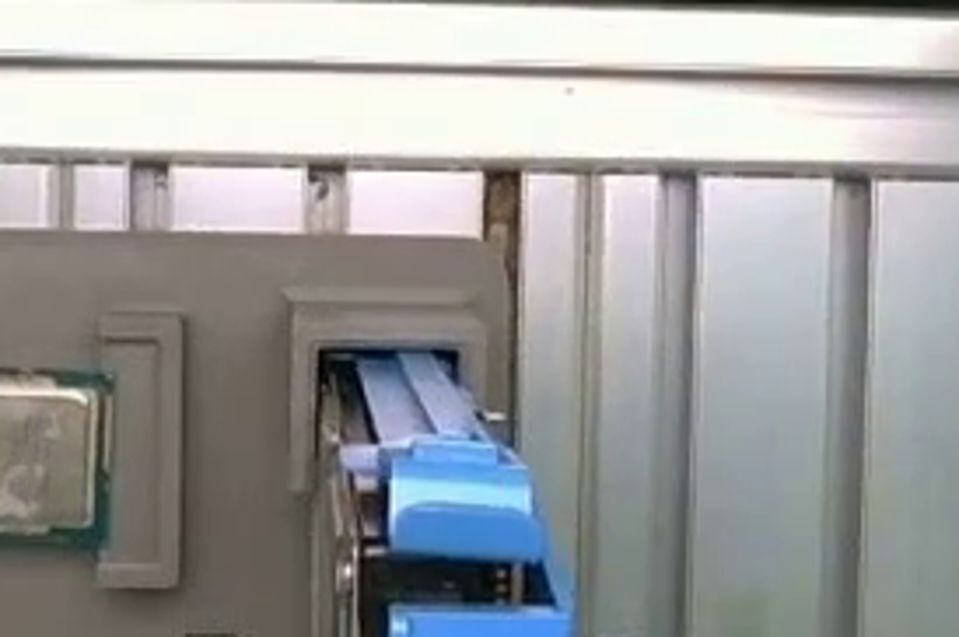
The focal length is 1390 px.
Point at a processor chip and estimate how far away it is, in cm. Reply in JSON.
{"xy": [26, 453], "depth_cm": 29.2}
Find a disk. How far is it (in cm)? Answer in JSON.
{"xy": [474, 610], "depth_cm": 15.6}
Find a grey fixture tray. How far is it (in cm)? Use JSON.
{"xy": [236, 302], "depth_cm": 30.5}
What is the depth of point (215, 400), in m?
0.304
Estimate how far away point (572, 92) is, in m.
0.313
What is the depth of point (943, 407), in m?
0.314
